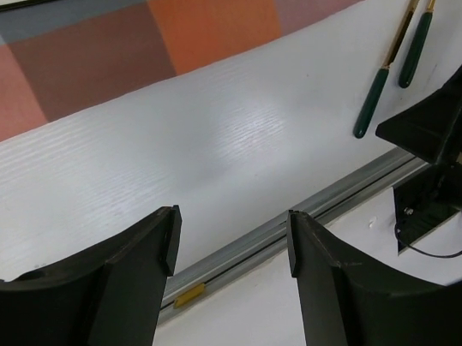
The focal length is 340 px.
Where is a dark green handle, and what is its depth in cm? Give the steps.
Location: (413, 57)
Endpoints: (402, 87), (429, 12)
Span in the image = √((429 - 402)² + (87 - 12)²) = 80 px
Real span ≈ 8.5 cm
Depth = focal length × real span / span in the image = 340 × 8.5 / 80 = 36.1 cm
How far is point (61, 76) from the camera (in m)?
0.251
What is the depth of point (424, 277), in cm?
56.6
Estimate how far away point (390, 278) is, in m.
0.075
